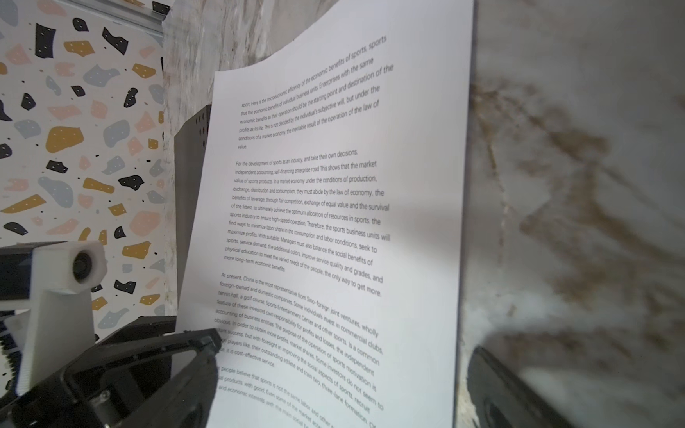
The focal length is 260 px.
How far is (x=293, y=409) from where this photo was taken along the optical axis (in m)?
0.178

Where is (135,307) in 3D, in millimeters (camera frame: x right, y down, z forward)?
(-506, 215, 644)

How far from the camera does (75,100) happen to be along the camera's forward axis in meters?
0.520

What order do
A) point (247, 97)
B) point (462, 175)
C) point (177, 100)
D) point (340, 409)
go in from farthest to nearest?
1. point (177, 100)
2. point (247, 97)
3. point (340, 409)
4. point (462, 175)

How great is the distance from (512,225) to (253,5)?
260 mm

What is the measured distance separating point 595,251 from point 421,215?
5.4cm

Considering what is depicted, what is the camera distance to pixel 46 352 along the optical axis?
0.549 feet

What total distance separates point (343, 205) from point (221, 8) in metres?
0.285

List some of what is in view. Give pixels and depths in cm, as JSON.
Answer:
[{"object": "folder", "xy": [189, 163], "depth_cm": 36.8}, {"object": "files", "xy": [340, 224], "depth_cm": 14.5}]

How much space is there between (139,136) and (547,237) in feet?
2.464

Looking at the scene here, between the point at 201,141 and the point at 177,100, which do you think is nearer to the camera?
the point at 201,141

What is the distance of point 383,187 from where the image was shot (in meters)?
0.124

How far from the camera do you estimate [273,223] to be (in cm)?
19.7

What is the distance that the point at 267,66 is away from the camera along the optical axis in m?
0.206

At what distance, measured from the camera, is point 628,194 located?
6.7 cm

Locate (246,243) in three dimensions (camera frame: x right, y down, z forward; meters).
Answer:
(-0.082, 0.023, 0.224)

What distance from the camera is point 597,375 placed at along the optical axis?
0.072 metres

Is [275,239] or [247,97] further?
[247,97]
